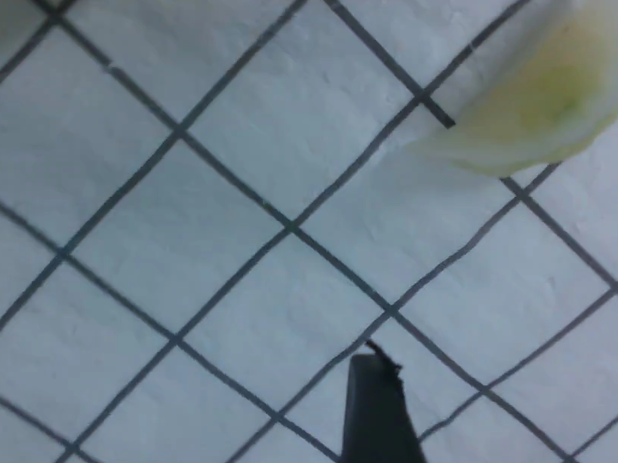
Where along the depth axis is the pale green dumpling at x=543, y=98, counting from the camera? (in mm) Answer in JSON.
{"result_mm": 183}
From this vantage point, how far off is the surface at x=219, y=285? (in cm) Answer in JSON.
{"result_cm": 18.7}
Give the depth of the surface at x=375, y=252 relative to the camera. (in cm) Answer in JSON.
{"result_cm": 19.0}
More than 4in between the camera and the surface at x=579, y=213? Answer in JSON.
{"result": true}
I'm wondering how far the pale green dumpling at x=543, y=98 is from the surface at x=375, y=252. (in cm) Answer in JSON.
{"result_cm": 5.9}
